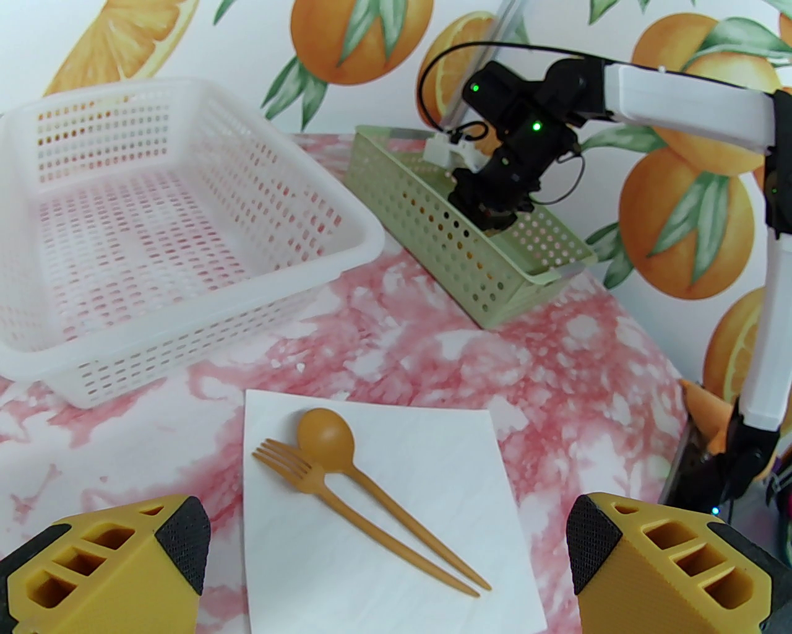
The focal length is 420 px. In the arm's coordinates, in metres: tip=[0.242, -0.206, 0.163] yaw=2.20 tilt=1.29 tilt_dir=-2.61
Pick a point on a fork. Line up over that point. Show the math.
Fork: at (287, 460)
Spot straight below the gripper: (274, 588)
Gap right in the picture ≈ 0.000 m
Gap up in the picture ≈ 0.082 m
Picture right, in the arm's axes = (cos(yaw), sin(yaw)) = (cos(2.20), sin(2.20)) = (-0.589, 0.808)
Picture up, in the arm's axes = (-sin(yaw), cos(yaw)) = (-0.808, -0.589)
Move = gap right · picture right + gap up · picture up = 0.000 · (-0.589, 0.808) + 0.082 · (-0.808, -0.589) = (-0.066, -0.048) m
New position = tip + move = (0.242, -0.206) + (-0.066, -0.048) = (0.176, -0.254) m
Distance to move = √((-0.066)² + (-0.048)²) = 0.082 m
Lined up before moving (within 0.02 m)? 0.082 ≥ 0.02, so no
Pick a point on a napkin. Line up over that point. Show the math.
Napkin: at (317, 575)
Spot straight below the gripper: (274, 588)
Gap right in the picture ≈ 0.025 m
Gap up in the picture ≈ 0.013 m
Picture right, in the arm's axes = (cos(yaw), sin(yaw)) = (cos(2.20), sin(2.20)) = (-0.589, 0.808)
Picture up, in the arm's axes = (-sin(yaw), cos(yaw)) = (-0.808, -0.589)
Move = gap right · picture right + gap up · picture up = 0.025 · (-0.589, 0.808) + 0.013 · (-0.808, -0.589) = (-0.025, 0.013) m
New position = tip + move = (0.242, -0.206) + (-0.025, 0.013) = (0.217, -0.193) m
Distance to move = √((-0.025)² + 0.013²) = 0.028 m
Lined up before moving (within 0.02 m)? 0.028 ≥ 0.02, so no
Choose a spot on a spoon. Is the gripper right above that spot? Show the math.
Spoon: at (325, 436)
Spot straight below the gripper: (274, 588)
Gap right in the picture ≈ 0.022 m
Gap up in the picture ≈ 0.099 m
Picture right, in the arm's axes = (cos(yaw), sin(yaw)) = (cos(2.20), sin(2.20)) = (-0.589, 0.808)
Picture up, in the arm's axes = (-sin(yaw), cos(yaw)) = (-0.808, -0.589)
Move = gap right · picture right + gap up · picture up = 0.022 · (-0.589, 0.808) + 0.099 · (-0.808, -0.589) = (-0.093, -0.041) m
New position = tip + move = (0.242, -0.206) + (-0.093, -0.041) = (0.149, -0.247) m
Distance to move = √((-0.093)² + (-0.041)²) = 0.102 m
Lined up (within 0.02 m)? 0.102 ≥ 0.02, so no
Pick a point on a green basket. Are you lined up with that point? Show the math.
Green basket: at (499, 276)
Spot straight below the gripper: (274, 588)
Gap right in the picture ≈ 0.163 m
Gap up in the picture ≈ 0.265 m
Picture right, in the arm's axes = (cos(yaw), sin(yaw)) = (cos(2.20), sin(2.20)) = (-0.589, 0.808)
Picture up, in the arm's axes = (-sin(yaw), cos(yaw)) = (-0.808, -0.589)
Move = gap right · picture right + gap up · picture up = 0.163 · (-0.589, 0.808) + 0.265 · (-0.808, -0.589) = (-0.310, -0.024) m
New position = tip + move = (0.242, -0.206) + (-0.310, -0.024) = (-0.068, -0.230) m
Distance to move = √((-0.310)² + (-0.024)²) = 0.311 m
Lined up (within 0.02 m)? 0.311 ≥ 0.02, so no
